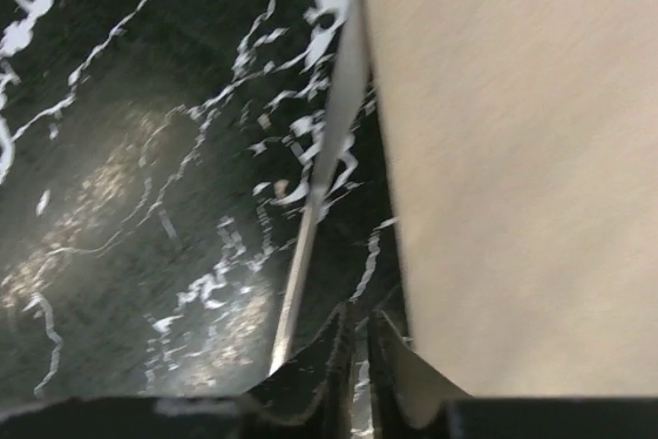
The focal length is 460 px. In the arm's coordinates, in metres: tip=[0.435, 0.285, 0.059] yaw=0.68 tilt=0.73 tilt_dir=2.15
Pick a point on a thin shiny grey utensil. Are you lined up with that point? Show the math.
Thin shiny grey utensil: at (348, 85)
Where the gripper would land if it went straight down: (347, 286)
Error right in the picture ≈ 0.000 m
Error up in the picture ≈ 0.083 m
Picture right, in the arm's axes = (cos(yaw), sin(yaw)) = (cos(0.68), sin(0.68)) = (0.778, 0.629)
Picture up, in the arm's axes = (-sin(yaw), cos(yaw)) = (-0.629, 0.778)
Move = error right × picture right + error up × picture up = 0.000 × (0.778, 0.629) + 0.083 × (-0.629, 0.778) = (-0.052, 0.065) m
Target = tip + move = (0.435, 0.285) + (-0.052, 0.065) = (0.383, 0.350) m
Length of the move = √((-0.052)² + 0.065²) = 0.083 m
Lined up (within 0.02 m)? 0.083 ≥ 0.02, so no
